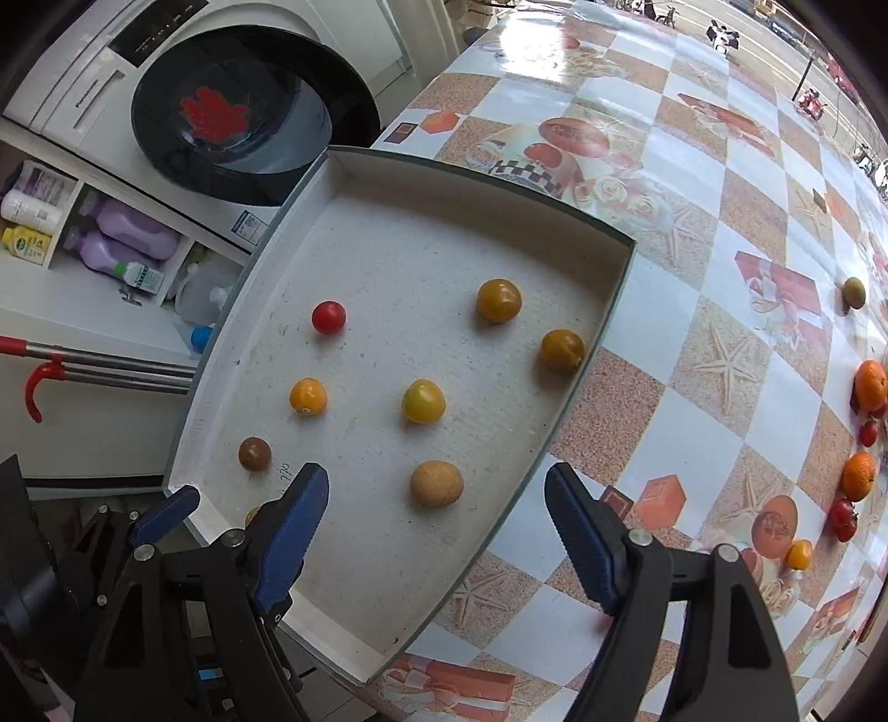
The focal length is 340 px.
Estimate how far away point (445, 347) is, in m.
0.18
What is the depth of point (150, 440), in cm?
49.2
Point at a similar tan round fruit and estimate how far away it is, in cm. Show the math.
Location: (436, 482)
Endpoints: (410, 484), (463, 484)
Span in the image = 463 − 410 = 53 px
Actual span ≈ 2.5 cm
Distance from the camera = focal length × actual span / span in the image = 340 × 2.5 / 53 = 16.0 cm
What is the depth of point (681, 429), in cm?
14.9
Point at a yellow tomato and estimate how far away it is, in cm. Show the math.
Location: (423, 404)
Endpoints: (408, 388), (438, 418)
Span in the image = √((438 − 408)² + (418 − 388)²) = 42 px
Actual span ≈ 2.1 cm
Distance from the camera = focal length × actual span / span in the image = 340 × 2.1 / 42 = 17.0 cm
